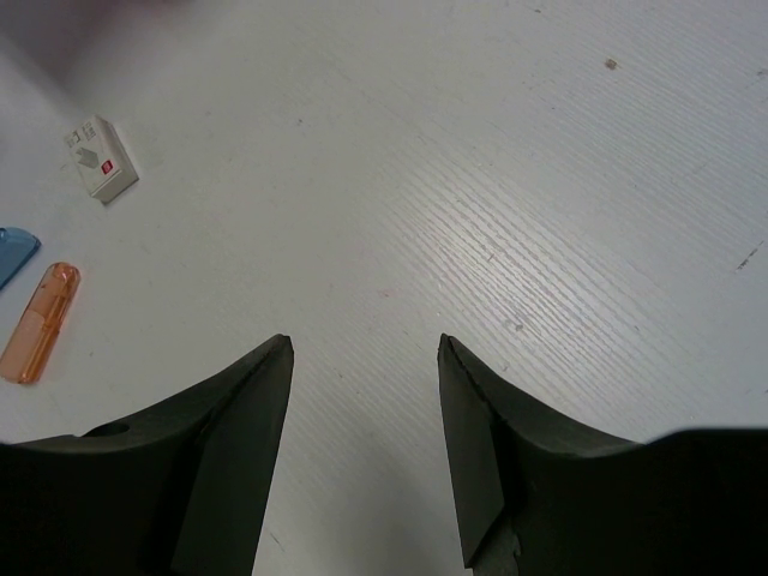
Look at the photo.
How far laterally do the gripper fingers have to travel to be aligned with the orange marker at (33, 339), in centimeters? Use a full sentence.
Compared with the fingertips, the orange marker at (33, 339) sits off to the side by 23.1 centimeters to the left.
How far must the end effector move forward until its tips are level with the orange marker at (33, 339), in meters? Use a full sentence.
The along-axis distance from the fingertips to the orange marker at (33, 339) works out to 0.091 meters.
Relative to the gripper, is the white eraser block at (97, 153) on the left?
yes
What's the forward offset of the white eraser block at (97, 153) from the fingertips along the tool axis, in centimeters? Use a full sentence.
In the gripper's forward direction, the gap from the tips to the white eraser block at (97, 153) measures 19.5 centimeters.
